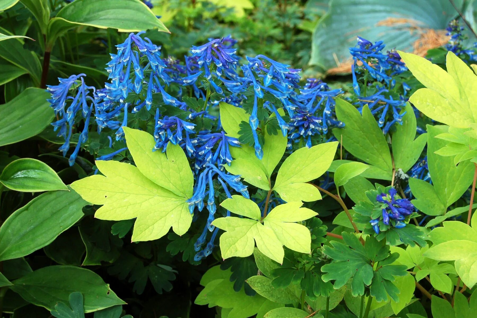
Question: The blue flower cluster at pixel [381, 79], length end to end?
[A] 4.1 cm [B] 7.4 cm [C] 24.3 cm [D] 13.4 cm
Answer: B

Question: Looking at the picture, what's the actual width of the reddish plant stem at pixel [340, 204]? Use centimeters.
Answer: 0.3 cm.

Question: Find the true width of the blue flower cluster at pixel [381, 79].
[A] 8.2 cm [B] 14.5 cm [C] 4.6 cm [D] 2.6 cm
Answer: C

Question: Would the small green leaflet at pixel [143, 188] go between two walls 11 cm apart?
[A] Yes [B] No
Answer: A

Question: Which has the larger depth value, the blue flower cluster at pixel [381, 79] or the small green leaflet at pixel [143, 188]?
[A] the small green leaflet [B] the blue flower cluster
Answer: B

